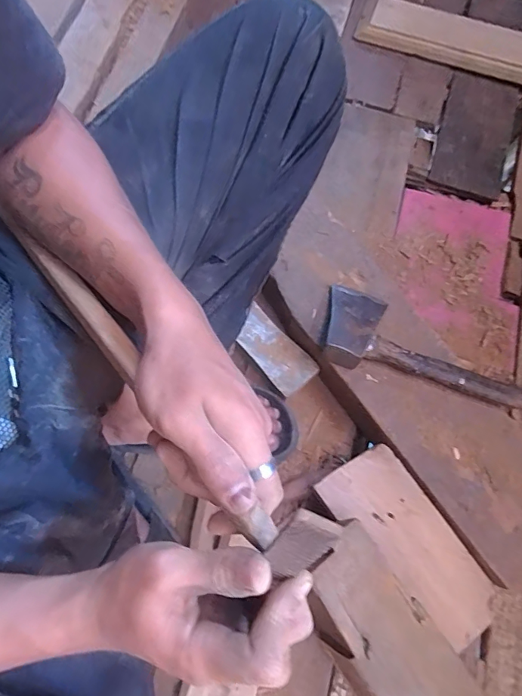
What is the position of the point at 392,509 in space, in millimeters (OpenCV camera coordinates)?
(157, 193, 517)

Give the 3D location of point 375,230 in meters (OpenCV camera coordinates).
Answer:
(0.191, -0.193, 0.741)

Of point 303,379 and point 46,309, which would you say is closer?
point 46,309

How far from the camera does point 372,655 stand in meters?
0.41

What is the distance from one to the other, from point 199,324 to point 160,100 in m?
0.22

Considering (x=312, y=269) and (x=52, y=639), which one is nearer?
(x=52, y=639)

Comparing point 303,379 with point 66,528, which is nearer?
point 66,528

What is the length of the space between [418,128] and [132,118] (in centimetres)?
61.6

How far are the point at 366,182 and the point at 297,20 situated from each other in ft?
1.45

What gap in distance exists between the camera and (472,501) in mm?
518

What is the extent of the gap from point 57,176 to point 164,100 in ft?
0.38

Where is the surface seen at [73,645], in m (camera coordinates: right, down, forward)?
(-0.109, 0.174, 0.251)

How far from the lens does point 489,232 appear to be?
2.396 feet

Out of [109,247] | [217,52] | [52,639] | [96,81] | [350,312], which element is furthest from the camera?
[96,81]

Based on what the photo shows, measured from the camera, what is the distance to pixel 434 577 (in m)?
0.50

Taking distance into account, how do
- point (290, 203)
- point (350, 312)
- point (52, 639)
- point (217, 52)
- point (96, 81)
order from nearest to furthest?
1. point (52, 639)
2. point (217, 52)
3. point (290, 203)
4. point (350, 312)
5. point (96, 81)

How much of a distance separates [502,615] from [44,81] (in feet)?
2.40

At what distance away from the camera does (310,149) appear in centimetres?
40.5

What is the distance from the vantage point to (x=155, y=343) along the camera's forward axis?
26.9cm

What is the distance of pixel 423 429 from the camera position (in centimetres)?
54.5

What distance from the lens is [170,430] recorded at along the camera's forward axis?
0.804 feet

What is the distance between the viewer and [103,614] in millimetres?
246

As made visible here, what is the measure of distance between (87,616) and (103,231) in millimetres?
243
